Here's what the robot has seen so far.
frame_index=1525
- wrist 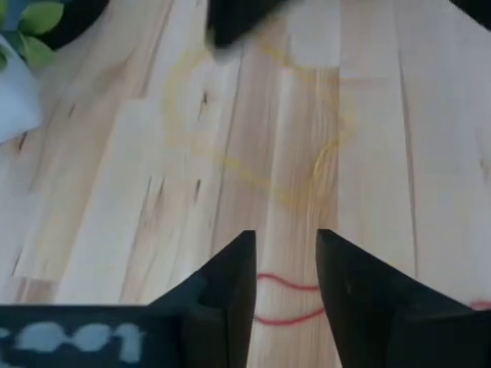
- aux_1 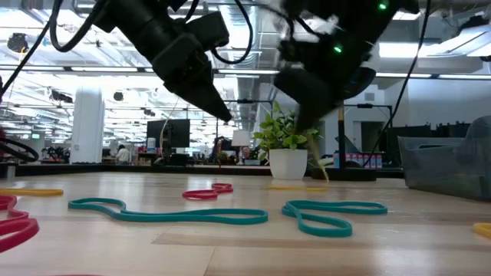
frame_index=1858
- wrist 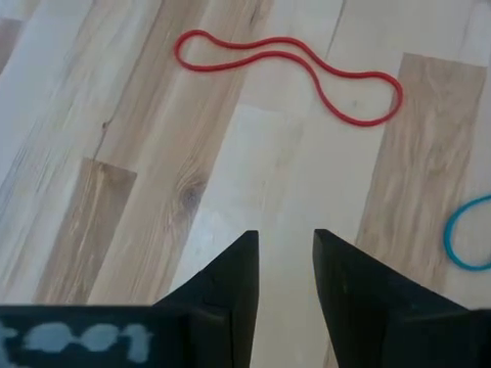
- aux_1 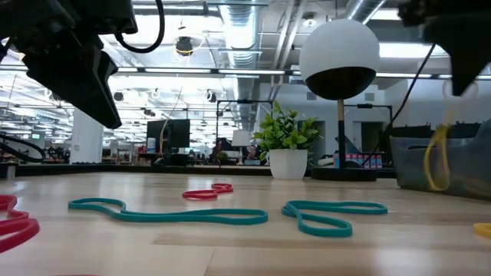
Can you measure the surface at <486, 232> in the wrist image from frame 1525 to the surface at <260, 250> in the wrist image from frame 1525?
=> 131 mm.
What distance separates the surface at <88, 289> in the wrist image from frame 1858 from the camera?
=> 191 mm.
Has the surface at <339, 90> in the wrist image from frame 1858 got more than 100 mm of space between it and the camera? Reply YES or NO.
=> YES.
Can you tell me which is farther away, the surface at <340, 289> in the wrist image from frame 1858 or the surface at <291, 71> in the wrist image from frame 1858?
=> The surface at <291, 71> in the wrist image from frame 1858.
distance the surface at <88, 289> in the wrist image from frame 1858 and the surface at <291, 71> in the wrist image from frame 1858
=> 175 mm.
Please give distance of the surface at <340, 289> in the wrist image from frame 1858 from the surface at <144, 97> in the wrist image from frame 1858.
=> 182 mm.
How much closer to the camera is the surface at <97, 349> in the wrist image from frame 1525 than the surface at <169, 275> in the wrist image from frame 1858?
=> 148 mm.
